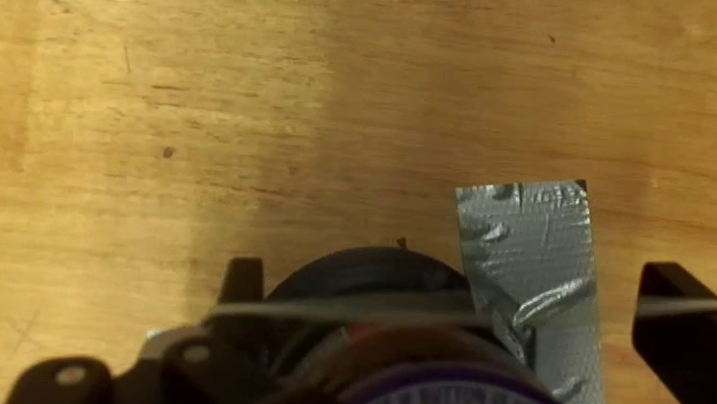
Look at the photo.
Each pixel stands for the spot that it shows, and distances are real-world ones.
> Determine the distance from pixel [216, 191] to pixel [31, 123].
Around 7.4 cm
> Please verify whether the lens is less than 17 cm from pixel [498, 246]. (yes/no)
No
> the depth at pixel [212, 189]?
Around 26.0 cm
> Tell me how far into the scene pixel [644, 226] sits, measured from the camera.
Around 27.1 cm
> From this vantage point, how far off is pixel [438, 5]?
Around 26.7 cm
> Now find how far pixel [644, 226] is from pixel [438, 5].
Around 11.3 cm
> Find the distance between pixel [216, 191] and the camera.
Around 26.0 cm
> Guess how far pixel [316, 29] is from the lens.
Around 26.4 cm
